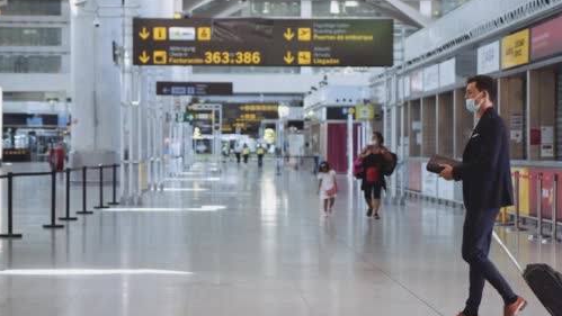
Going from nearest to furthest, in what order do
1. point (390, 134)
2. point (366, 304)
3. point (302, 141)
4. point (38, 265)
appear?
point (366, 304), point (38, 265), point (390, 134), point (302, 141)

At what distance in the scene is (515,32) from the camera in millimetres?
17926

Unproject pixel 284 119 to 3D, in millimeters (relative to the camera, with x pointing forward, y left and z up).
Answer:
(72102, -240, 2718)

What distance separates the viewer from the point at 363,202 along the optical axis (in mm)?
24289

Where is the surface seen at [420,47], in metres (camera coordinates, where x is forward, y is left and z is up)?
(26.51, -3.65, 2.88)

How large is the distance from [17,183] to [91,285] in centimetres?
2866

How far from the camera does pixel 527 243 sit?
14.2m

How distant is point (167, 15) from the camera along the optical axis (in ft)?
163

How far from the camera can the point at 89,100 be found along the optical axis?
35963 millimetres

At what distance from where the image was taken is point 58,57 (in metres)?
79.6

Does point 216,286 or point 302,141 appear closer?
point 216,286

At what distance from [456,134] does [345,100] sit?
2595 cm

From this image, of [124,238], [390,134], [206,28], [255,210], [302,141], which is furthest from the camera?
[302,141]

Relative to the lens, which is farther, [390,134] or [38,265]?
[390,134]

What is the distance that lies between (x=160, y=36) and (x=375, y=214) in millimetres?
8971

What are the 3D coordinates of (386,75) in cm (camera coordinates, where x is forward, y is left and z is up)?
(2591, -270, 210)

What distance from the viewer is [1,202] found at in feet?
79.5

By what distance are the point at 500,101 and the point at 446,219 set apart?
2408 millimetres

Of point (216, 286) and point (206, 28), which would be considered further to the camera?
point (206, 28)

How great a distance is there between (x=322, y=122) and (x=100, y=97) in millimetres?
16894

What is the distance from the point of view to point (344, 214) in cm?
2032

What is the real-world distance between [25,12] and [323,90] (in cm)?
3699

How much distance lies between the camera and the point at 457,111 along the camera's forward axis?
2238 centimetres
